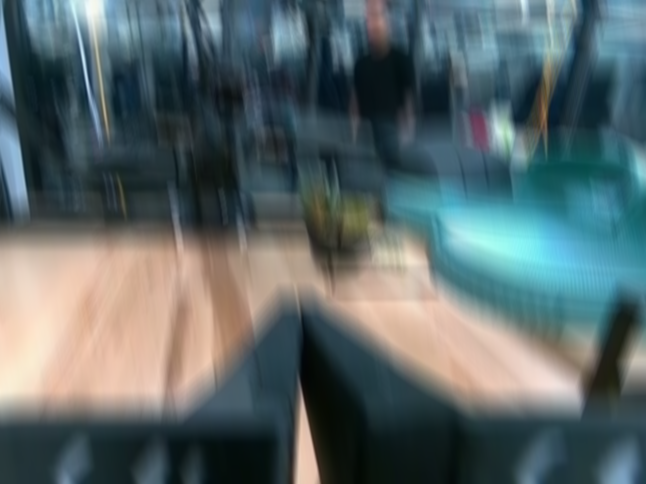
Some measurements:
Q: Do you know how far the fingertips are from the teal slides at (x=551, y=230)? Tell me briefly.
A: I'd put it at 20.2 centimeters.
